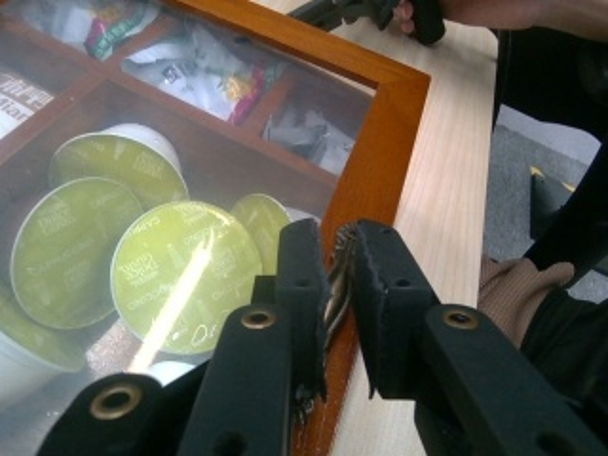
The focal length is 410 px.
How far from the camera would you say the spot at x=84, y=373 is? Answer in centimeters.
Depth: 9.6 centimeters.
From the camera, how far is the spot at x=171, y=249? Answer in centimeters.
I'd say 13.1 centimeters.
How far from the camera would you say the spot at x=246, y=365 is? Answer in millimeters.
I'd estimate 62 millimeters.
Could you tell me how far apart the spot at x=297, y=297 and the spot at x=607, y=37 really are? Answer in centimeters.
Just about 35.0 centimeters.
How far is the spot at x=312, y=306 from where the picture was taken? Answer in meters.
Estimated at 0.080 meters.
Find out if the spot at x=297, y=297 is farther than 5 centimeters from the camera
Yep
